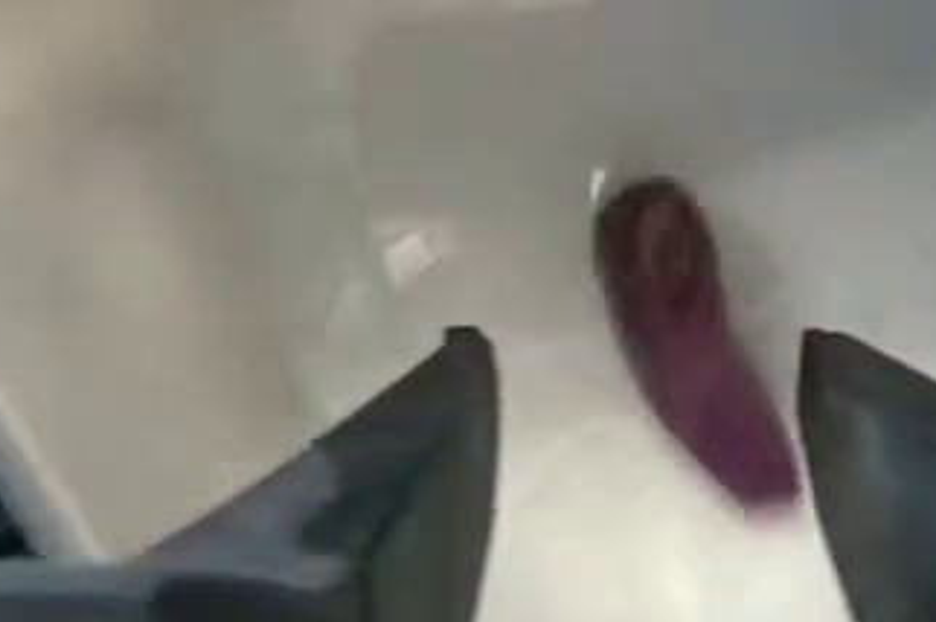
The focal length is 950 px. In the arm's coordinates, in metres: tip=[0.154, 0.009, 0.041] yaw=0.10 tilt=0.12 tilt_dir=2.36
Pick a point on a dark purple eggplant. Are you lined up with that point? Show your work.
Dark purple eggplant: at (681, 364)
Going straight down, the gripper lands at: (651, 243)
Error right in the picture ≈ 0.006 m
Error up in the picture ≈ -0.022 m
Picture right, in the arm's axes = (cos(yaw), sin(yaw)) = (cos(0.10), sin(0.10)) = (0.995, 0.100)
Picture up, in the arm's axes = (-sin(yaw), cos(yaw)) = (-0.100, 0.995)
Move = error right · picture right + error up · picture up = 0.006 · (0.995, 0.100) + (-0.022) · (-0.100, 0.995) = (0.008, -0.021) m
Goal = tip + move = (0.154, 0.009) + (0.008, -0.021) = (0.162, -0.012) m
Distance to move = √(0.008² + (-0.021)²) = 0.022 m
Lined up (within 0.02 m)? 0.022 ≥ 0.02, so no
